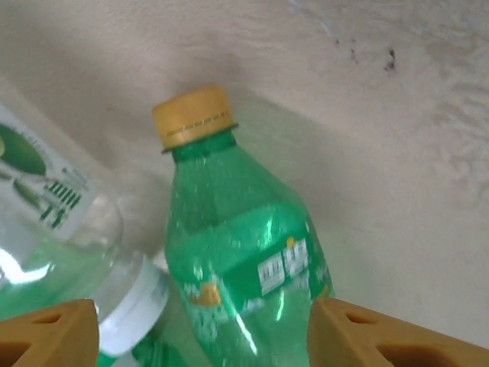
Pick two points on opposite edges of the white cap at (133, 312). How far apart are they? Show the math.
Actual size ≈ 3.8 cm
Edges: (106, 354), (162, 271)
Size in the image = √((162 - 106)² + (354 - 271)²) = 100 px
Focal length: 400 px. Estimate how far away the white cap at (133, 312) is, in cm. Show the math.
Depth = focal length × actual size / size in the image = 400 × 3.8 / 100 = 15.2 cm
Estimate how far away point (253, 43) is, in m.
0.168
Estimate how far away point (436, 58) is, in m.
0.169
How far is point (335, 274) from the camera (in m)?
0.202
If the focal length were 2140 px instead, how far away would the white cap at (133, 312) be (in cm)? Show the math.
Depth = focal length × actual size / size in the image = 2140 × 3.8 / 100 = 81.3 cm
